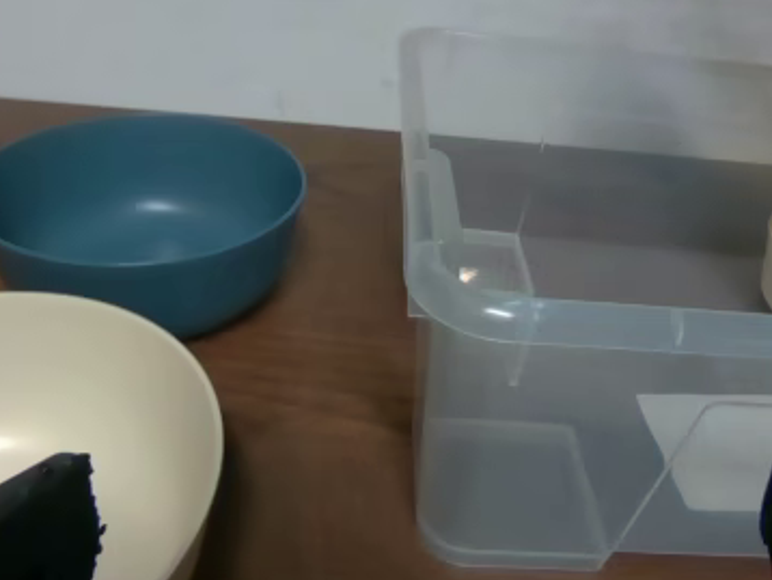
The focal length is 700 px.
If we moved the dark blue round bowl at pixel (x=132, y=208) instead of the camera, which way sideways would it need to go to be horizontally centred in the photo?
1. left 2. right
2
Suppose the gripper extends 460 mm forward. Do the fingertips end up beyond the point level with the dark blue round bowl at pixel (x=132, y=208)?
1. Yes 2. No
1
